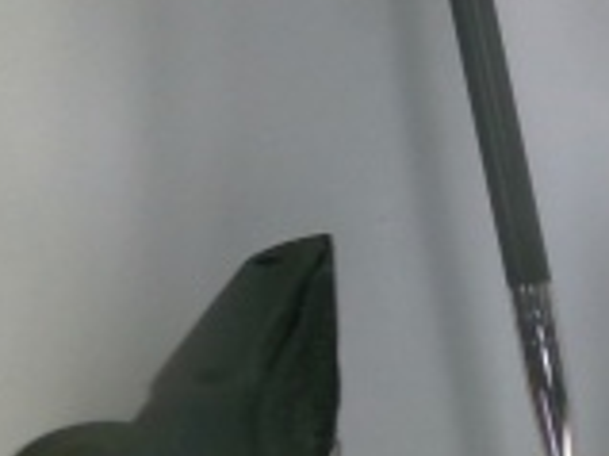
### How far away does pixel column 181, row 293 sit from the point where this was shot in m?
0.170

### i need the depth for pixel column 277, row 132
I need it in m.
0.171

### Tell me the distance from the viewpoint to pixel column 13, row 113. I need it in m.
0.187

